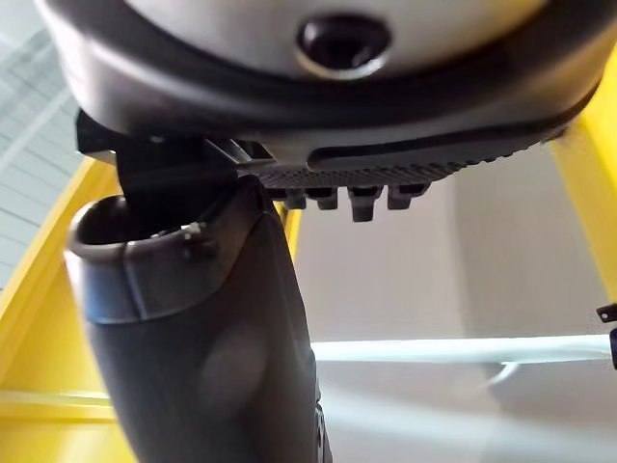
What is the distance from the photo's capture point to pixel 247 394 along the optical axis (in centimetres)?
6.6

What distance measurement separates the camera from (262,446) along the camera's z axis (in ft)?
0.23

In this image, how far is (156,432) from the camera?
6.2cm

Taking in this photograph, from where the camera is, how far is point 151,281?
0.172ft

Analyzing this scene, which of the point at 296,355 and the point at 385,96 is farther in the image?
the point at 296,355

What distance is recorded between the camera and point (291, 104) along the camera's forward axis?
52 millimetres

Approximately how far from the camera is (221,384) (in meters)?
0.06

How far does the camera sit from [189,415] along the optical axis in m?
0.06

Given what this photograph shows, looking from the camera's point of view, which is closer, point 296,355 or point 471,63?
point 471,63

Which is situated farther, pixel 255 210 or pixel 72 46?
pixel 255 210

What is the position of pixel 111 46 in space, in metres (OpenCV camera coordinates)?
(-0.033, -0.031, 0.047)

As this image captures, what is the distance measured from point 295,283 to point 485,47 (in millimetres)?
68

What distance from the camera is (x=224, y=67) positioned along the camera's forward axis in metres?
0.05

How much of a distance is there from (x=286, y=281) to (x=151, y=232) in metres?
0.03

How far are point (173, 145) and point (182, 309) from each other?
1.39 inches

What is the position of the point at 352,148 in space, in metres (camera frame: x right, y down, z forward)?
(0.008, -0.018, 0.061)

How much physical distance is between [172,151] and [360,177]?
1.81 inches

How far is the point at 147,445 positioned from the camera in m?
0.06

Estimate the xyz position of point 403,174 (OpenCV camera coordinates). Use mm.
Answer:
(23, -16, 76)

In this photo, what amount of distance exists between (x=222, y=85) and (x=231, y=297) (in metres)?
0.04
